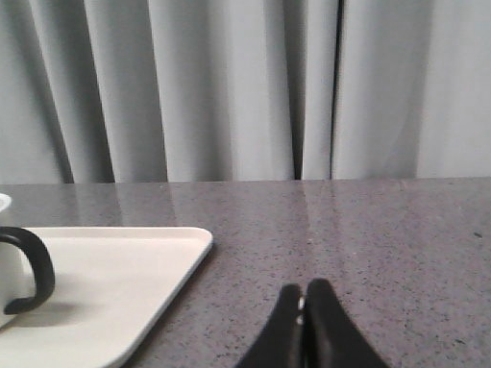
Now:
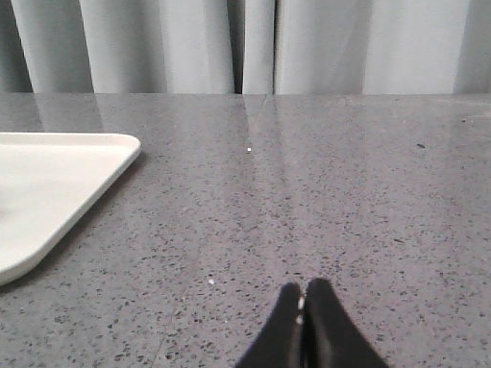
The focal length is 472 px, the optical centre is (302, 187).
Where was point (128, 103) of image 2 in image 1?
[199, 192]
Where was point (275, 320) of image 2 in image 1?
on the gripper
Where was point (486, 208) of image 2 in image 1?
out of view
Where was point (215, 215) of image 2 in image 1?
hidden
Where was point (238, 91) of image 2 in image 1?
[298, 177]
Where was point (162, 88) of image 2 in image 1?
[229, 176]
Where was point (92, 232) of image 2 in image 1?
[171, 327]
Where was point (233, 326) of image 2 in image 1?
out of view
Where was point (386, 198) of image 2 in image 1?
[445, 293]
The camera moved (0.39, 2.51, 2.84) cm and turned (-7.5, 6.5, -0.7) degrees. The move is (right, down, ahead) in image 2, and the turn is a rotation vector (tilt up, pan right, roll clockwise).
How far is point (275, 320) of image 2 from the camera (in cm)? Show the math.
Same point in image 1: it moves with the camera, so can't triangulate
Estimated depth ≈ 9.3 cm
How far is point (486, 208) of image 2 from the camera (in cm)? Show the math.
Same point in image 1: out of view, so can't triangulate
Estimated depth ≈ 33.7 cm
